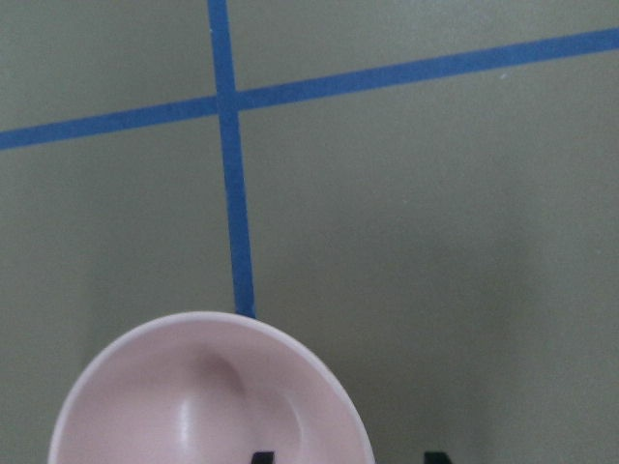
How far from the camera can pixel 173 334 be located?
0.18m

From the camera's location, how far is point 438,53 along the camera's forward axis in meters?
0.21

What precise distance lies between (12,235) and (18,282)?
0.083ft

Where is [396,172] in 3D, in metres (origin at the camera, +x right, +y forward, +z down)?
(0.040, 0.208, -0.027)

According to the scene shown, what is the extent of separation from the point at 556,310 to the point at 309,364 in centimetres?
11.1

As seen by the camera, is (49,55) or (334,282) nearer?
(334,282)

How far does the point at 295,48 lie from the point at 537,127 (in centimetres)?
11.9

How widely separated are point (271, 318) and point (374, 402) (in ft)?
0.20

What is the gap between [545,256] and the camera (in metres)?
0.20

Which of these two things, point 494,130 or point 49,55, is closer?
point 494,130

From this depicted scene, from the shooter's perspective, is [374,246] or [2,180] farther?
[2,180]

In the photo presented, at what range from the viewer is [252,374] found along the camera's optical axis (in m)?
0.20

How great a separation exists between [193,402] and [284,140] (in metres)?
0.13

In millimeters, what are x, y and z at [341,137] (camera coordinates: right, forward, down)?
(15, 213, -44)

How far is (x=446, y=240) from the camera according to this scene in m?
0.20

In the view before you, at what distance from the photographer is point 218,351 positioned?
191 mm

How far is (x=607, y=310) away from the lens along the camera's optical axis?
0.19 m

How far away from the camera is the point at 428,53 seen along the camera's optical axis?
21.0 cm

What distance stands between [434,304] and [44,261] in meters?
0.20

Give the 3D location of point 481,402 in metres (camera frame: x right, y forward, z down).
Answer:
(0.075, 0.195, 0.075)

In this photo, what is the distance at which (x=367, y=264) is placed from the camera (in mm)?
206
